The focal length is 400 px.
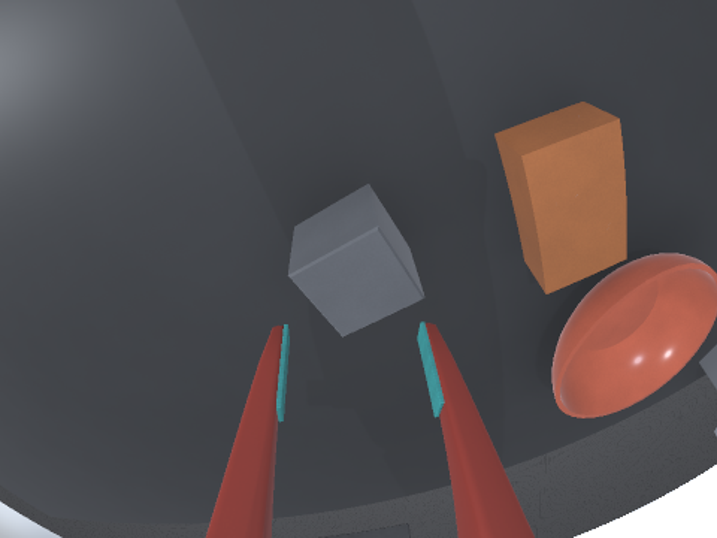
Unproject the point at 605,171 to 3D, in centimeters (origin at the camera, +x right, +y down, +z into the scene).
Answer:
(9.4, -3.6, 12.8)

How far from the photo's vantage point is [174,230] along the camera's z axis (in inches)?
6.28

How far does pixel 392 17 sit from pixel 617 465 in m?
2.741

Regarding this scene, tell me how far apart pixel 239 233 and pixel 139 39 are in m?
0.090

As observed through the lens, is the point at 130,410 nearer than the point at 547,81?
No

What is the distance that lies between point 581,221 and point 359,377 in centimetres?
14.4

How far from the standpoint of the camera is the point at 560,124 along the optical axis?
13.0 cm

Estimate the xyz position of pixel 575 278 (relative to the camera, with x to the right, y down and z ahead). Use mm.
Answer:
(95, 4, 157)

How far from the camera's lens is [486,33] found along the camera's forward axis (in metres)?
0.122

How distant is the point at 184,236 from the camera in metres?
0.162

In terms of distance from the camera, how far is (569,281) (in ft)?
0.518

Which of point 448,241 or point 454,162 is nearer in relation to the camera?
point 454,162

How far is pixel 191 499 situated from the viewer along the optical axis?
332 millimetres

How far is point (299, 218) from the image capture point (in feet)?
0.529

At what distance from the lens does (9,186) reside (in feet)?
0.445

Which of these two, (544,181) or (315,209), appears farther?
(315,209)

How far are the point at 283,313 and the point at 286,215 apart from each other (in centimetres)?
5.3
